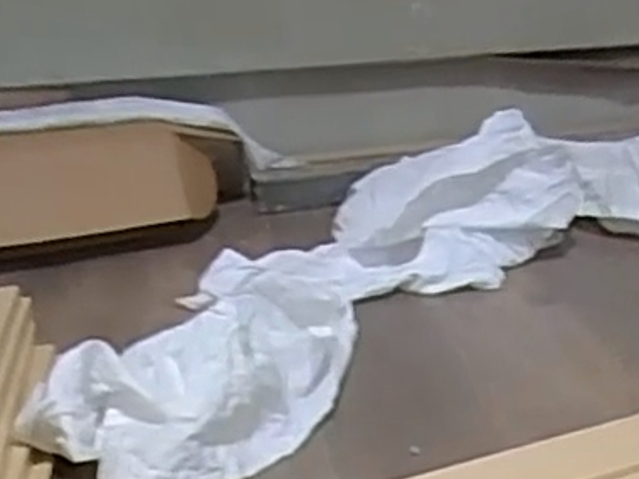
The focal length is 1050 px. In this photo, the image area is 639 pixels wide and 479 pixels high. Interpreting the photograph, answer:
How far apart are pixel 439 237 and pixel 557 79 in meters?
0.603

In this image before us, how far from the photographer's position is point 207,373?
25.42 inches

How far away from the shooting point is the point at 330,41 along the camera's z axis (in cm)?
142.2

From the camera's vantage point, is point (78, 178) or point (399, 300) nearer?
point (399, 300)

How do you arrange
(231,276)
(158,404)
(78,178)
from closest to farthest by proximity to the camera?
(158,404) < (231,276) < (78,178)

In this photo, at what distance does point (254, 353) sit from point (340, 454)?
85 mm

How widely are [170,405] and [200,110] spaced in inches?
31.53

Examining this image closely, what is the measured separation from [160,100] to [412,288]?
59.3cm

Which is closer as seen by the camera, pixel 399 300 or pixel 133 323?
pixel 399 300

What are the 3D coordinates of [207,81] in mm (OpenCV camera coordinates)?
(-145, -209, 1422)

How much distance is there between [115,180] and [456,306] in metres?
0.431

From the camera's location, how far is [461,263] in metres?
0.918

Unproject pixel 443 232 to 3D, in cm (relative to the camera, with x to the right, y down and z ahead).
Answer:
(11.1, -0.6, 94.2)

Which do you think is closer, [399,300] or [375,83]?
[399,300]

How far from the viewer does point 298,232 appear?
113.6 cm

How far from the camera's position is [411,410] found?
2.288ft

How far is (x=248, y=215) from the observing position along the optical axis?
1225 millimetres

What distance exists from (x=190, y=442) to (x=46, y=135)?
0.596m

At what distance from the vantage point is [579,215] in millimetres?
1024

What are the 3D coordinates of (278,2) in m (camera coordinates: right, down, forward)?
(-0.052, -0.308, 1.387)

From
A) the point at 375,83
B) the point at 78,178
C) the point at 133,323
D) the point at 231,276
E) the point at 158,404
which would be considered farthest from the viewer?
the point at 375,83

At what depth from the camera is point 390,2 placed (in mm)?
1345

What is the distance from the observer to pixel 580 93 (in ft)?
4.813
